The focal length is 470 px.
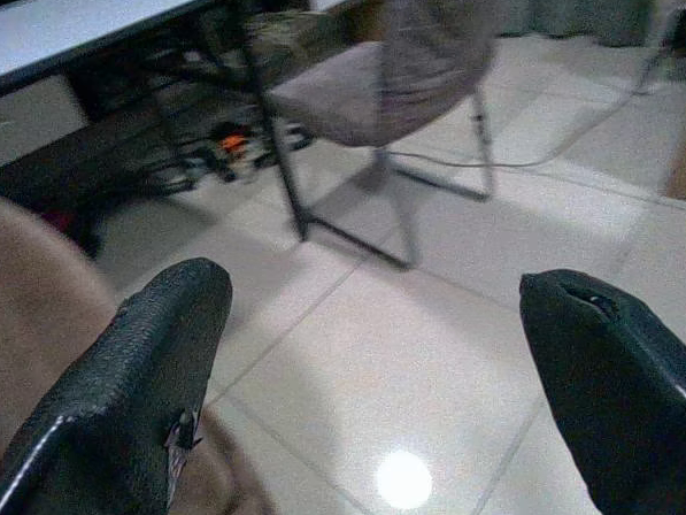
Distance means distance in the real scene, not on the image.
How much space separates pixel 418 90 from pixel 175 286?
89.9 cm

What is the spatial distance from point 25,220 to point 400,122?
0.677 meters

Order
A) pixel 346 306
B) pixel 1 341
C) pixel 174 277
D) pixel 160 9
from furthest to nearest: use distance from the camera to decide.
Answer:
1. pixel 346 306
2. pixel 160 9
3. pixel 1 341
4. pixel 174 277

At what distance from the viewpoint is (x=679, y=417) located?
0.063 metres

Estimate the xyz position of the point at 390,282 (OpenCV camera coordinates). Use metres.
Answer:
(0.116, 0.061, 1.174)

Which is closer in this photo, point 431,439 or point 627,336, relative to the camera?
point 627,336

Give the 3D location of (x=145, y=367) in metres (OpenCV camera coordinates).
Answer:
(-0.027, 0.015, 0.064)

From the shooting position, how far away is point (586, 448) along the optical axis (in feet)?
0.276

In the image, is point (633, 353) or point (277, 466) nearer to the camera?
point (633, 353)

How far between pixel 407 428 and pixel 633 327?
0.894 meters

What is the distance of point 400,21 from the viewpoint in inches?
31.28

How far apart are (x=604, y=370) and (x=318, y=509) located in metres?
0.865

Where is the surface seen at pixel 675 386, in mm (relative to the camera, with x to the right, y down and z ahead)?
(44, 17, 63)

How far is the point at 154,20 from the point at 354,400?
0.798 m

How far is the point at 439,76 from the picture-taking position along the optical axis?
90.9cm

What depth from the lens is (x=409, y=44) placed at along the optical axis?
0.828 metres

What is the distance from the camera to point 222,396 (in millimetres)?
1024

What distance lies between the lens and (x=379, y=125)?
37.04 inches

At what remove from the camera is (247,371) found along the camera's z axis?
1.057 meters

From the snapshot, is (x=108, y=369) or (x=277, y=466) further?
(x=277, y=466)

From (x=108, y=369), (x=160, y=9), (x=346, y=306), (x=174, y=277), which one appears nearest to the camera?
(x=108, y=369)

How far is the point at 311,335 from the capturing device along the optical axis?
1.099 metres

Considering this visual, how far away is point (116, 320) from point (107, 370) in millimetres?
16
